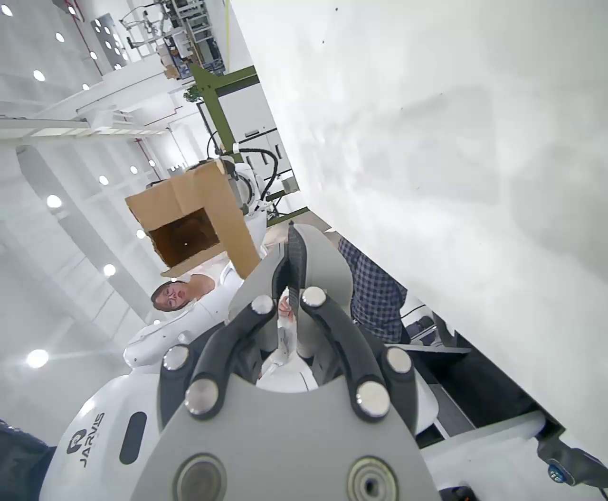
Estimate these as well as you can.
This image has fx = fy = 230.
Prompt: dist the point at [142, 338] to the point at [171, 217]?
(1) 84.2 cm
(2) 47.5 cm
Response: (2) 47.5 cm

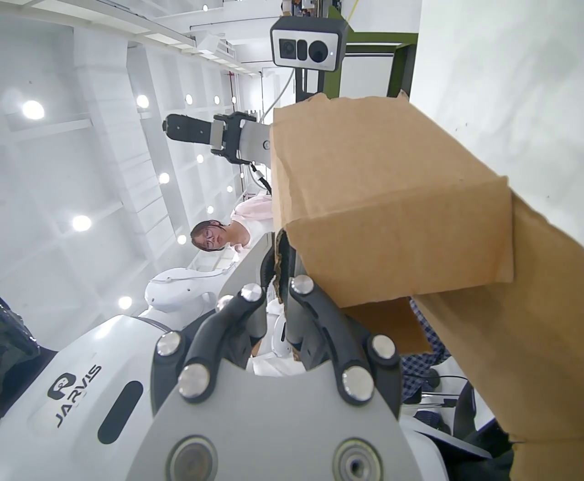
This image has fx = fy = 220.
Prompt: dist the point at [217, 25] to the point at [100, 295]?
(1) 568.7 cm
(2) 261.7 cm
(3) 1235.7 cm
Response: (1) 568.7 cm

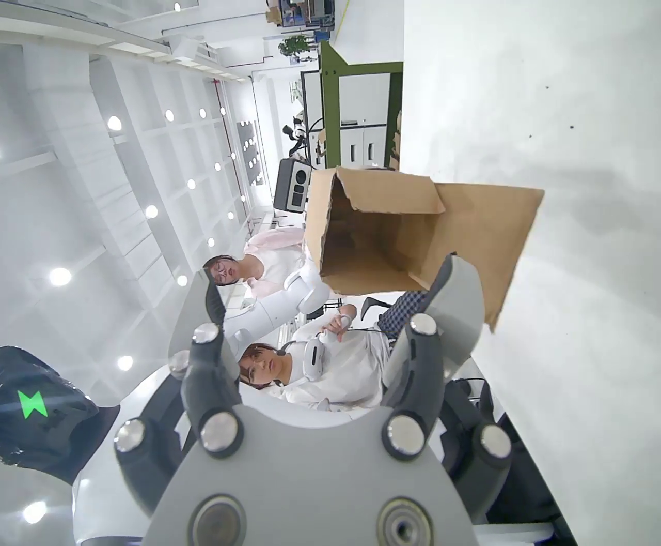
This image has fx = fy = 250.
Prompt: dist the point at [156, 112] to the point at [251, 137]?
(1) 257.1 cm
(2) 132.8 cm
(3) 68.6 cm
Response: (1) 257.1 cm

